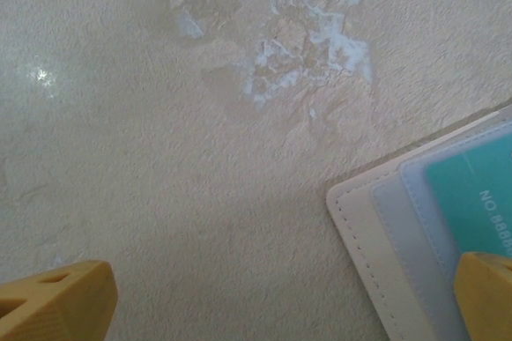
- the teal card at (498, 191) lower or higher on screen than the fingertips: higher
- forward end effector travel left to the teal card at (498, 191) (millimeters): 12
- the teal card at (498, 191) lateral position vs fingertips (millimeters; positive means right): 61
